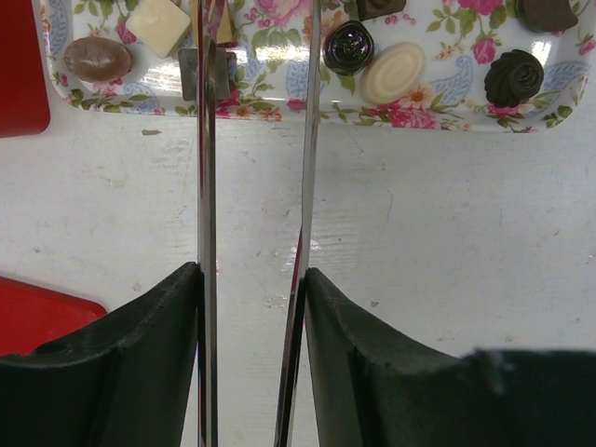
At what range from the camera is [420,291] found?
10.81 inches

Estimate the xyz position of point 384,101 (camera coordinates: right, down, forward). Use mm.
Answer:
(47, -68, 229)

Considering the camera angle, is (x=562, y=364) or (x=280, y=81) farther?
(x=280, y=81)

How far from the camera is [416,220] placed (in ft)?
0.858

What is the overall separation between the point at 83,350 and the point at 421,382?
0.056m

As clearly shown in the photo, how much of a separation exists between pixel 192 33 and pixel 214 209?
105mm

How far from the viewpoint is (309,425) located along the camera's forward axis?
12.15 inches

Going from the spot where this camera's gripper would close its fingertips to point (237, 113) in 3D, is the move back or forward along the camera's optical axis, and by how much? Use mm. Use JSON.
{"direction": "forward", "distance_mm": 81}

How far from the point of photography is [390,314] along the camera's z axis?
0.919 feet

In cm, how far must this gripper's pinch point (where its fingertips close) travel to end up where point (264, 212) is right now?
11.7

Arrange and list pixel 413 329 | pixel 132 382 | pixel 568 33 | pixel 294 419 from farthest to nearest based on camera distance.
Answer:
pixel 294 419
pixel 413 329
pixel 568 33
pixel 132 382

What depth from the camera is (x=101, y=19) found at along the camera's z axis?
228 millimetres

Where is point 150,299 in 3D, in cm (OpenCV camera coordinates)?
(-3.9, 2.0, 10.3)

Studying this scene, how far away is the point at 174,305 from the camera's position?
0.103 metres

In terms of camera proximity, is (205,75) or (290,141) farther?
(290,141)

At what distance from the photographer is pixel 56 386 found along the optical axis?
0.046 m

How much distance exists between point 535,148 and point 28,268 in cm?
34.8

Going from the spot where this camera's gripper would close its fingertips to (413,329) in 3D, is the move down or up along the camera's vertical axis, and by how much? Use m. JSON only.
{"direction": "down", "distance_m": 0.054}

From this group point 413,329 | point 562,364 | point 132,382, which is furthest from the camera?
point 413,329

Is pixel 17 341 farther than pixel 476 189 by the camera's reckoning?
Yes

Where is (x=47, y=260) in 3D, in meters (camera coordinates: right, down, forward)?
(-0.182, 0.027, 0.276)

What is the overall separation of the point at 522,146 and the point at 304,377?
0.693 ft

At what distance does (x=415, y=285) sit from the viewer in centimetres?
27.4

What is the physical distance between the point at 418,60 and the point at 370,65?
0.025 meters

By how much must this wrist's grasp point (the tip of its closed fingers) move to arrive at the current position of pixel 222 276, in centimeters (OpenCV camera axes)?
(-3.6, 1.8, 12.8)

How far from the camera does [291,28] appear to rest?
0.746ft

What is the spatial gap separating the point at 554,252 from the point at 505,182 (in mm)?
57
